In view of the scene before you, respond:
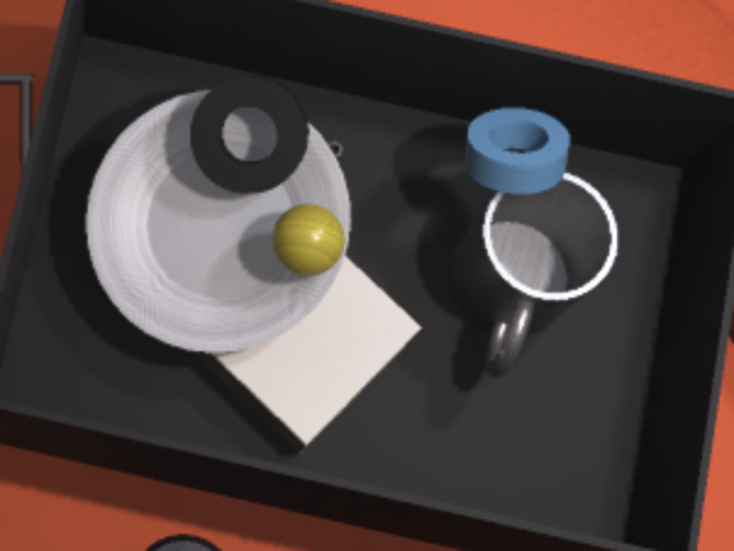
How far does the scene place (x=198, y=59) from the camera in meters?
1.10

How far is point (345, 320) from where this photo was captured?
104.0 centimetres

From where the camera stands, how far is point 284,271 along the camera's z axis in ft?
3.35

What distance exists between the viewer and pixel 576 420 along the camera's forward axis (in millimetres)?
1082

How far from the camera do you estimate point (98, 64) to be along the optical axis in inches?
42.93

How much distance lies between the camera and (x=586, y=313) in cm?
110.0

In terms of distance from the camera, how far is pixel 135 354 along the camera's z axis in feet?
3.44

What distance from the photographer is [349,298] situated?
3.424 feet

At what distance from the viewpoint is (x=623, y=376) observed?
1.09m
